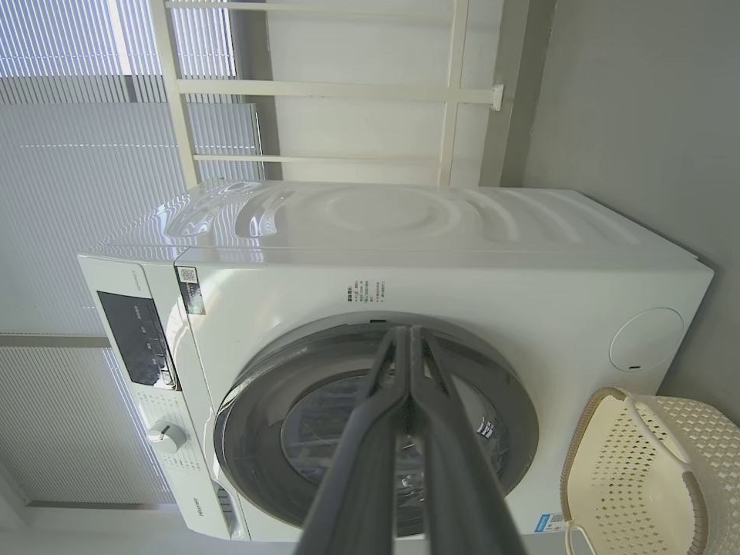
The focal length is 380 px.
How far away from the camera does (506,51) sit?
3.248 feet

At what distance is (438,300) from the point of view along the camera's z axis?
1.491 feet

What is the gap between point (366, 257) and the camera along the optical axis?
0.446 meters

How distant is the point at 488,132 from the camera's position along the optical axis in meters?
1.122

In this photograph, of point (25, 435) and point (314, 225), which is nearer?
point (314, 225)

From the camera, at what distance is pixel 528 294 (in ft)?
1.477

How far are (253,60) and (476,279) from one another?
987 millimetres

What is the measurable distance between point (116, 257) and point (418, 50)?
3.081 feet

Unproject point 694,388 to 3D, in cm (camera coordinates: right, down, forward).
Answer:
(45.1, 15.4, 48.4)

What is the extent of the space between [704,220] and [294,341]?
558 millimetres

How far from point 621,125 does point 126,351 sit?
86.2 centimetres

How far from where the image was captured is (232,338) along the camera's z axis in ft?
1.567

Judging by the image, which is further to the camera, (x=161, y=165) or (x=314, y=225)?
(x=161, y=165)

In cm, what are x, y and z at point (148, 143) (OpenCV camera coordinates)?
(-71.3, -43.2, 125.3)

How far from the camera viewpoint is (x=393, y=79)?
3.477 feet

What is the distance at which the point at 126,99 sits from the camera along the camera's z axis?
1197 millimetres

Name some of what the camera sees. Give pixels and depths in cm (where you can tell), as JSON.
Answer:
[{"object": "washing machine", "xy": [381, 262], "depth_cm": 43.9}, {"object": "cream basket", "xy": [667, 478]}]

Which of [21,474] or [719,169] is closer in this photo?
[719,169]
